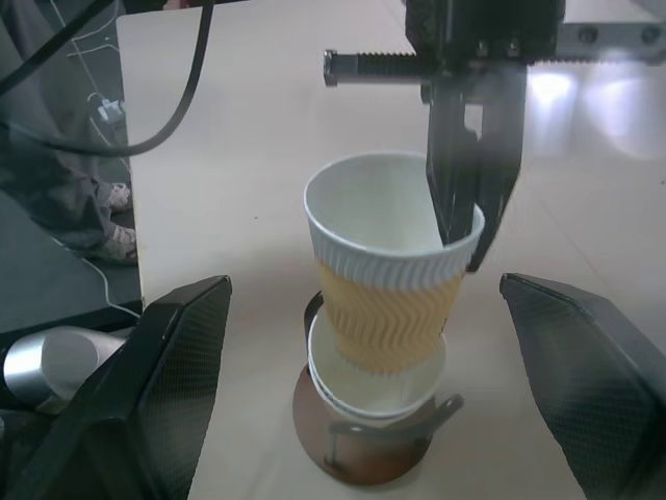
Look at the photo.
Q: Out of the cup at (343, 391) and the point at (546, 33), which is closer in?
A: The point at (546, 33)
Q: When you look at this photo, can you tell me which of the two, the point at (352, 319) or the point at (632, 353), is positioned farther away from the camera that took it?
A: The point at (352, 319)
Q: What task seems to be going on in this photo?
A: Stacking or unstacking cups
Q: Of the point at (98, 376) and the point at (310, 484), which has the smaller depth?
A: The point at (98, 376)
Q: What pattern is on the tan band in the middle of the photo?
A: It has a wavy, zigzag ridged pattern.
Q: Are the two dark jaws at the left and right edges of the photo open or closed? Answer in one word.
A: Open
